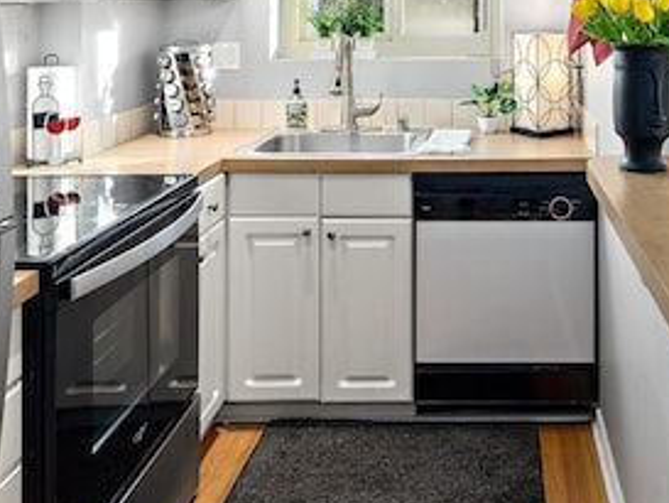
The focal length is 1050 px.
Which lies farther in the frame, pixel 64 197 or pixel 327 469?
pixel 327 469

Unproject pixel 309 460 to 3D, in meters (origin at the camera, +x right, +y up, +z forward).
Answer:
(-0.07, -0.63, 3.29)

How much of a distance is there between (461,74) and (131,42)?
49.5 inches

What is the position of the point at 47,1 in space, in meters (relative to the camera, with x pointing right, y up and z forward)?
(-0.81, 0.72, 3.16)

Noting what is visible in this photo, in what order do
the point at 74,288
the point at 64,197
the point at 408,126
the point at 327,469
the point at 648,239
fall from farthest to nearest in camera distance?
the point at 408,126 → the point at 327,469 → the point at 64,197 → the point at 74,288 → the point at 648,239

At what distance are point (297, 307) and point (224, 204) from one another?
41cm

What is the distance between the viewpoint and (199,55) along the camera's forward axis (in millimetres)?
4105

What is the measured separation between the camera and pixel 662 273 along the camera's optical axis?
1471mm

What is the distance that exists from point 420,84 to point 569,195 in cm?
109

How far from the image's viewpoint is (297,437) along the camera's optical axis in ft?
11.4

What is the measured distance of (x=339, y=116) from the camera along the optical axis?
13.9 ft

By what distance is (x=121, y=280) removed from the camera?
2382 millimetres

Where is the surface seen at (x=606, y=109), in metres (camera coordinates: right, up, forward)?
(0.81, 0.43, 3.05)

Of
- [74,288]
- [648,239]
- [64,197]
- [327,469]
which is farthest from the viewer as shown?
[327,469]

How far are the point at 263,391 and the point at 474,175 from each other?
1.00 metres

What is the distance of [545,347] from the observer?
3.39 m

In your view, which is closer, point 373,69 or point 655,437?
point 655,437

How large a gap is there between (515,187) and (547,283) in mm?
330

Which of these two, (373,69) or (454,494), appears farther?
(373,69)

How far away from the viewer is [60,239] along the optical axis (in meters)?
2.18

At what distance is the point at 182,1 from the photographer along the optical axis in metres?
4.26

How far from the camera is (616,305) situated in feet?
9.09

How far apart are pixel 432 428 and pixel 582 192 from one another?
36.2 inches
